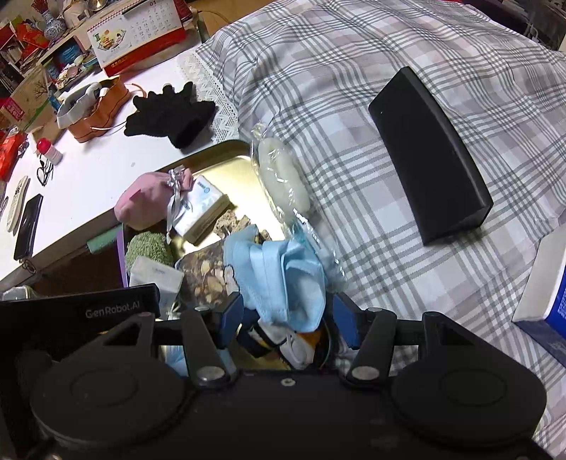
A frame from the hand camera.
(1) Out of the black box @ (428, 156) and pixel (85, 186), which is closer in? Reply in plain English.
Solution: In this photo, of the black box @ (428, 156) and pixel (85, 186), the one closer to the camera is the black box @ (428, 156).
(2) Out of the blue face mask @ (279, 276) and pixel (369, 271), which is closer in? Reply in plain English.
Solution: In this photo, of the blue face mask @ (279, 276) and pixel (369, 271), the one closer to the camera is the blue face mask @ (279, 276).
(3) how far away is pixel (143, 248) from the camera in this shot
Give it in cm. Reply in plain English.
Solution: Looking through the camera, pixel (143, 248) is about 26.3 centimetres away.
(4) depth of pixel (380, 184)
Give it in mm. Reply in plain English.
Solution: Pixel (380, 184) appears at a camera distance of 237 millimetres.
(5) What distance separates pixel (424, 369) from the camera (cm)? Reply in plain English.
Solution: Pixel (424, 369) sits 5.3 centimetres from the camera.
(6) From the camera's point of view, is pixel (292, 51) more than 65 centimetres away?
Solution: Nope.
